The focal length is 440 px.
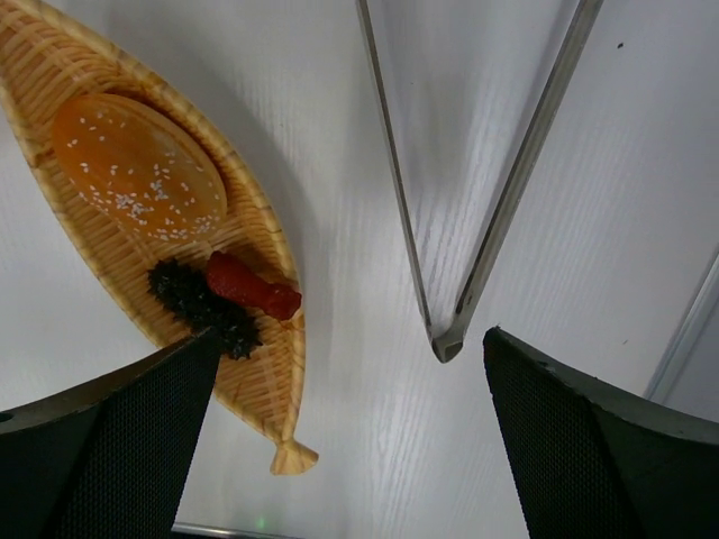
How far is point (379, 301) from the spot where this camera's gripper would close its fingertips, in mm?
117

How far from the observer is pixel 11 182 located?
24.8 centimetres

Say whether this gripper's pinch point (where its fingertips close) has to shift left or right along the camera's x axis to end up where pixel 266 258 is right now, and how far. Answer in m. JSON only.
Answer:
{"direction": "left", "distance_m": 0.046}

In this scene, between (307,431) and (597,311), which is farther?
(307,431)

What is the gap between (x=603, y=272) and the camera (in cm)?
24.6

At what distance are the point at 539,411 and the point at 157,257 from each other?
0.220 m

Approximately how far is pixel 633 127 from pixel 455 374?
0.170 metres

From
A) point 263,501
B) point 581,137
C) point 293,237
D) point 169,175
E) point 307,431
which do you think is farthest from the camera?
point 263,501

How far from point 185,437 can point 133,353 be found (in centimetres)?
20.3

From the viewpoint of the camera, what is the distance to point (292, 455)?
250 millimetres

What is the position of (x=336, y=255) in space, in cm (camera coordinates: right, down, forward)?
(-1.3, -1.0, 25.3)

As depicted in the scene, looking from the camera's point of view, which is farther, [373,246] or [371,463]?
[371,463]

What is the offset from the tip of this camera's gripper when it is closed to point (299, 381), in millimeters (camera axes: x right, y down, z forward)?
(-30, 39, 94)

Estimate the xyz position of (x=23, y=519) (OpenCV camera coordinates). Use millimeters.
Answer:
(-50, 37, 65)

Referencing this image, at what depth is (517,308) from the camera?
0.260 m

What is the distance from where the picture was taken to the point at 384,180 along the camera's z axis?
23.2cm

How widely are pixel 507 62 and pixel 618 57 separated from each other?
0.050 metres

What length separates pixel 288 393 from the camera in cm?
25.1

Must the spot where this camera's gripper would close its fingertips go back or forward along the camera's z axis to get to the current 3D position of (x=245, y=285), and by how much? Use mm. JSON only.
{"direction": "forward", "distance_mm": 78}

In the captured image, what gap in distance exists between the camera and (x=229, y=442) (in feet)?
1.069

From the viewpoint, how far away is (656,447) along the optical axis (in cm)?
6.3

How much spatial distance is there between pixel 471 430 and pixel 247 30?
0.277 m

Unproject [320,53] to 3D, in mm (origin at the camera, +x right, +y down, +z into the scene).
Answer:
(-18, -104, 208)

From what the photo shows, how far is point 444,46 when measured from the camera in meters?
0.203

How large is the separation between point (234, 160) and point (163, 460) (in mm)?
140

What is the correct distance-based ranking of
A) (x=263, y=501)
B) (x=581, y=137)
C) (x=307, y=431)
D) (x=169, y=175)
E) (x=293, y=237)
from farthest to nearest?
(x=263, y=501) → (x=307, y=431) → (x=293, y=237) → (x=581, y=137) → (x=169, y=175)

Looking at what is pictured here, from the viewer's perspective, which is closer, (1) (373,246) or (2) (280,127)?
(2) (280,127)
